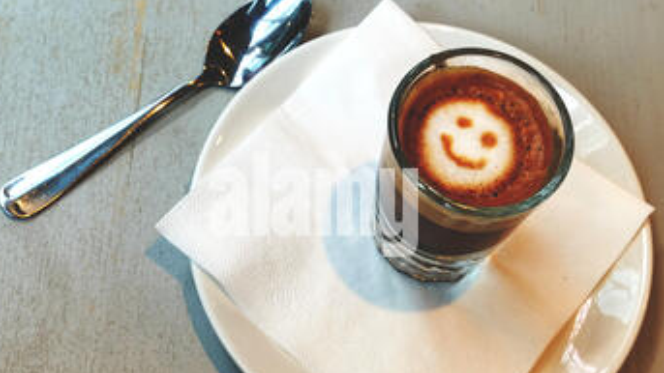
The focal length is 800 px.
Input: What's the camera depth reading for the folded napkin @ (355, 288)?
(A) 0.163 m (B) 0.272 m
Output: (B)
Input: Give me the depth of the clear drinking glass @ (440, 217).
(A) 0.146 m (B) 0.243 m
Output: (B)
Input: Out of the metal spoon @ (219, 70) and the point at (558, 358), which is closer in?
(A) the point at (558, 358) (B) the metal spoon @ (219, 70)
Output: (A)
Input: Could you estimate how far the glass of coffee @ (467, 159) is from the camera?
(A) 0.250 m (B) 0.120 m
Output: (A)
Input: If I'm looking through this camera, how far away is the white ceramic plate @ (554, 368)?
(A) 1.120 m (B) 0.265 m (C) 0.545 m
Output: (B)
